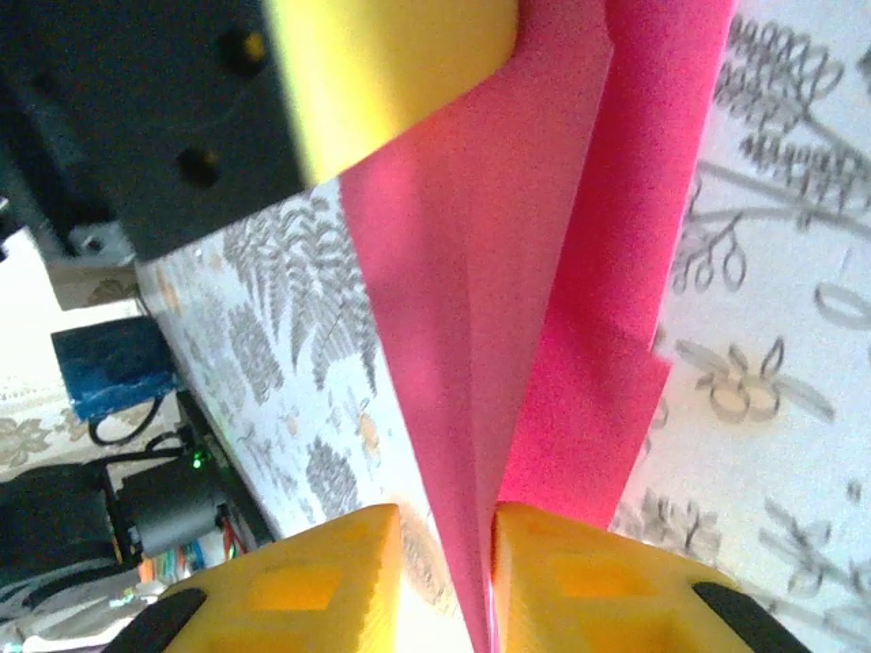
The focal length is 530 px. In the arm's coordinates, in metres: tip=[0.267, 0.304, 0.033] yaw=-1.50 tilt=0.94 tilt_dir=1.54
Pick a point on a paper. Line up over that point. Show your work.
Paper: pixel (545, 272)
Going straight down, the gripper lands at: (532, 482)
Error right in the picture ≈ 0.001 m
Error up in the picture ≈ 0.043 m
Picture right, in the arm's axes = (cos(yaw), sin(yaw)) = (cos(-1.50), sin(-1.50)) = (0.071, -0.997)
Picture up, in the arm's axes = (-sin(yaw), cos(yaw)) = (0.997, 0.071)
Move = error right × picture right + error up × picture up = 0.001 × (0.071, -0.997) + 0.043 × (0.997, 0.071) = (0.043, 0.002) m
Target = tip + move = (0.267, 0.304) + (0.043, 0.002) = (0.310, 0.306) m
Length of the move = √(0.043² + 0.002²) = 0.043 m
Lined up to begin with (within 0.02 m)? 0.043 ≥ 0.02, so no
